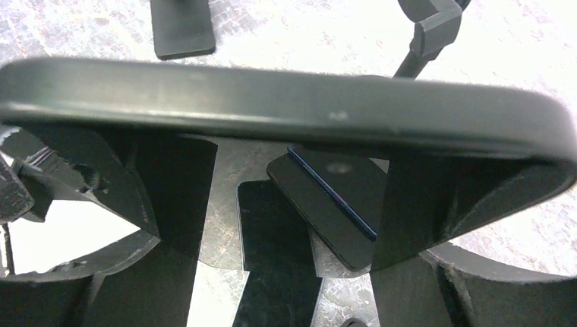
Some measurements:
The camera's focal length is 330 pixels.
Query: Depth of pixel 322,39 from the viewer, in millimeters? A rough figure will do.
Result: 411
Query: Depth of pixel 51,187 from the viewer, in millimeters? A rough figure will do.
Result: 140
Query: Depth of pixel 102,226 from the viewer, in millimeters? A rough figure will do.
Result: 321
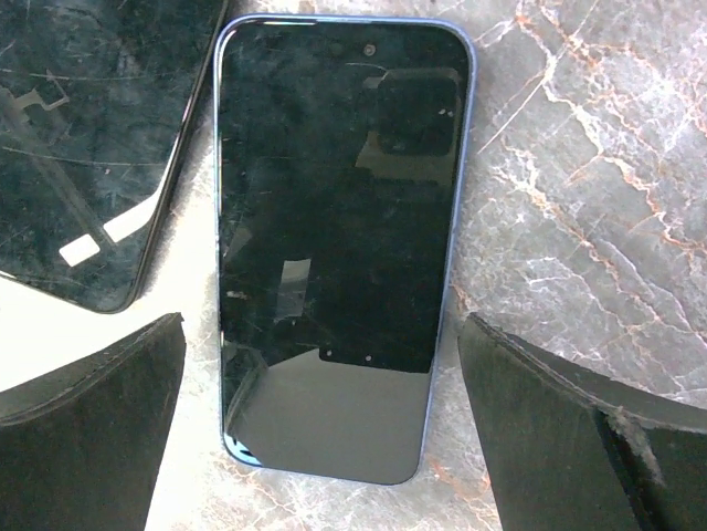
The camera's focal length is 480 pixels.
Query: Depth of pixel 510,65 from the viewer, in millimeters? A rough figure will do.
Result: 135
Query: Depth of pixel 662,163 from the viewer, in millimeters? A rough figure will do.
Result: 139
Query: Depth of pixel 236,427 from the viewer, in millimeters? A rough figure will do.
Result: 164
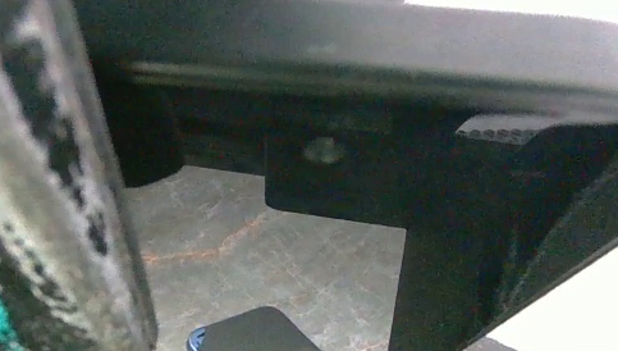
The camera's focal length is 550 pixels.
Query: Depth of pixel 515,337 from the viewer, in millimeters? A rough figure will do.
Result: 315
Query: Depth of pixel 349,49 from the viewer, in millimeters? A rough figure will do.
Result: 41
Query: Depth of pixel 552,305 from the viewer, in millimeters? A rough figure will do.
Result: 322
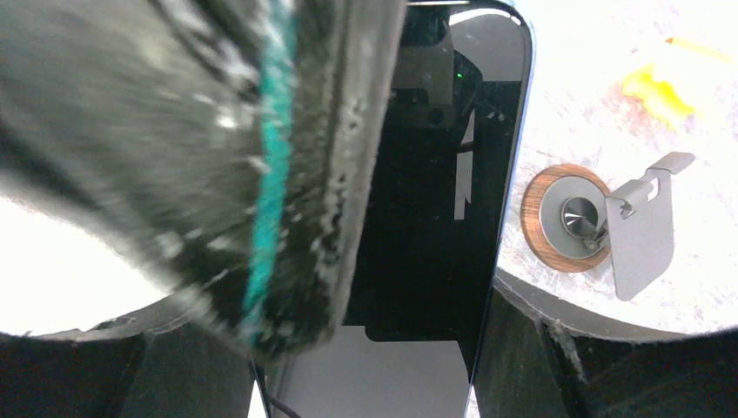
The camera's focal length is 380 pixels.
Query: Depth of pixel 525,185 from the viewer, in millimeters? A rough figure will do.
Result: 323
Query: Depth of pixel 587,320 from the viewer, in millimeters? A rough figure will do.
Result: 77
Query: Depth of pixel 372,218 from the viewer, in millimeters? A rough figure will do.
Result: 89
